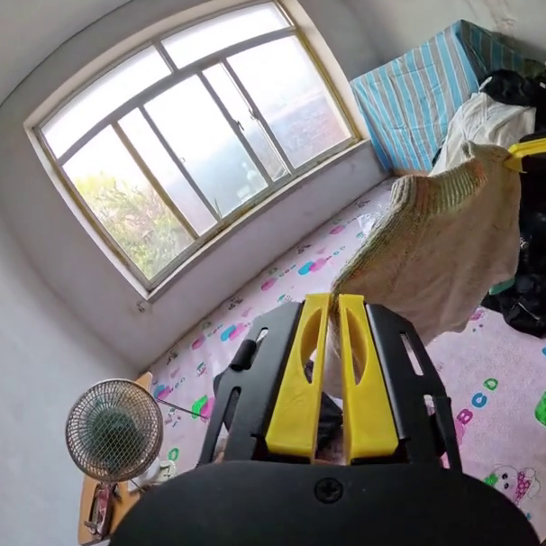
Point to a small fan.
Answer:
[112,428]

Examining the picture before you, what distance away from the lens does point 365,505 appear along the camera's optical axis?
36 mm

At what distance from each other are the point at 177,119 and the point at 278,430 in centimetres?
238.7

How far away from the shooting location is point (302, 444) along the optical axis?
5.8 cm

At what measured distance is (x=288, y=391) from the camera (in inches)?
2.88

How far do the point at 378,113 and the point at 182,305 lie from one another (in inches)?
91.08

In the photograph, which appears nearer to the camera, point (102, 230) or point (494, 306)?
point (494, 306)

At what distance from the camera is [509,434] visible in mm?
357

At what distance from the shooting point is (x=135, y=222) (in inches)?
77.79

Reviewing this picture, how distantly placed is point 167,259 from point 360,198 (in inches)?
70.36

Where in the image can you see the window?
(192, 131)

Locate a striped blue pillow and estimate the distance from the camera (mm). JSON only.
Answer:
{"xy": [427, 86], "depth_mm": 1246}

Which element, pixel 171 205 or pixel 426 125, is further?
pixel 171 205

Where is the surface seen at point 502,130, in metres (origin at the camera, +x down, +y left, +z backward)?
(-0.620, -0.871, -0.655)

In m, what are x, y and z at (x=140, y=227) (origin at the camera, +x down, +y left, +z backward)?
(-0.389, 1.112, -1.998)

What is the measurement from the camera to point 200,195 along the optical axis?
2.097m

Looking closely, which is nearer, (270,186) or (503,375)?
(503,375)

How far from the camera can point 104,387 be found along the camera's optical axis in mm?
568

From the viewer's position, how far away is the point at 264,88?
6.611ft

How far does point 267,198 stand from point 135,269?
1262 millimetres
